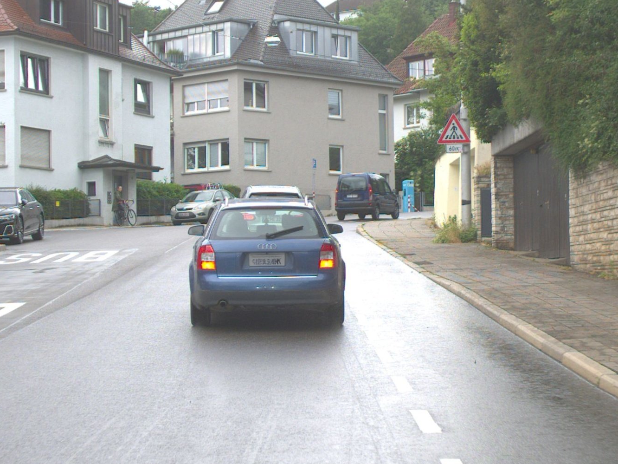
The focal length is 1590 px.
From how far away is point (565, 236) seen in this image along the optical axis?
31.0 m

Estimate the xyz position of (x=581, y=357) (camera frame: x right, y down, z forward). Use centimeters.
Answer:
(237, 109, 1387)

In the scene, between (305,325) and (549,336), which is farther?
(305,325)

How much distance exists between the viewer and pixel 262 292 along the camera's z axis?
1649cm

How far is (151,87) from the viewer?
7473cm

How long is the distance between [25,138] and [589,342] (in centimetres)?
5051

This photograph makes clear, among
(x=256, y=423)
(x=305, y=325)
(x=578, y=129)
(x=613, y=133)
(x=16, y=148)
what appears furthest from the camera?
(x=16, y=148)

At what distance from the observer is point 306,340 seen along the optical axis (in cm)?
1608

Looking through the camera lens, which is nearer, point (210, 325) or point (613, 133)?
point (210, 325)

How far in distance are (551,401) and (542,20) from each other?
16.0 m

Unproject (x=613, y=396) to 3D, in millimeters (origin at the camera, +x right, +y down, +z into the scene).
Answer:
(2277, 1219, 11928)

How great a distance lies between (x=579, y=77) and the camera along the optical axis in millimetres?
25532

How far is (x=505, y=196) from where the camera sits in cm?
3596

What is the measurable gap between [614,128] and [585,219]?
11.7 ft

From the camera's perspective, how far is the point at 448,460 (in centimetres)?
926

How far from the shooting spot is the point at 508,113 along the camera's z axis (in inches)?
1308

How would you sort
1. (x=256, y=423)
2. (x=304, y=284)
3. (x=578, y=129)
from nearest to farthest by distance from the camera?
(x=256, y=423), (x=304, y=284), (x=578, y=129)

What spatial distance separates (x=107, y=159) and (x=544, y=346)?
53.2 meters

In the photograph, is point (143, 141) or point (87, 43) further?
point (143, 141)

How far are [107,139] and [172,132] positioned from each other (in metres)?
6.78

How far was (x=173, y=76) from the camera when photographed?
74706mm

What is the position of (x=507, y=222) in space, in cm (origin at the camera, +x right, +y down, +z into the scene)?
(449, -22, 3591)

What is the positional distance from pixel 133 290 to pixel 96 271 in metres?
4.68
